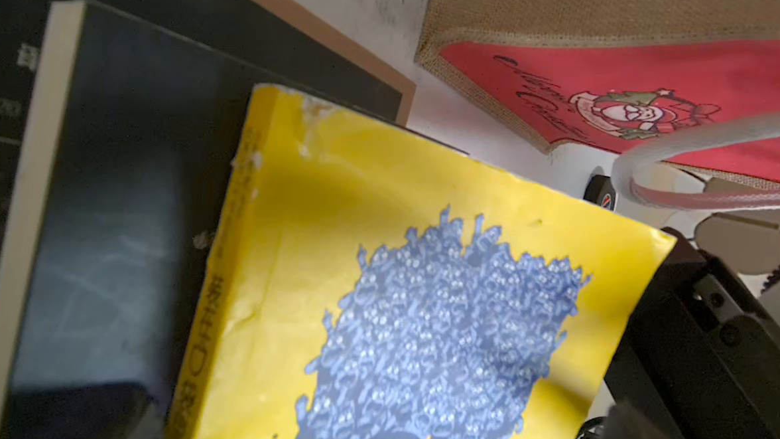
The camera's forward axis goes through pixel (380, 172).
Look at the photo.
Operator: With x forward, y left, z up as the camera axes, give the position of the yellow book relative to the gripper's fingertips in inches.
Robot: (0.6, -0.4, 0.9)
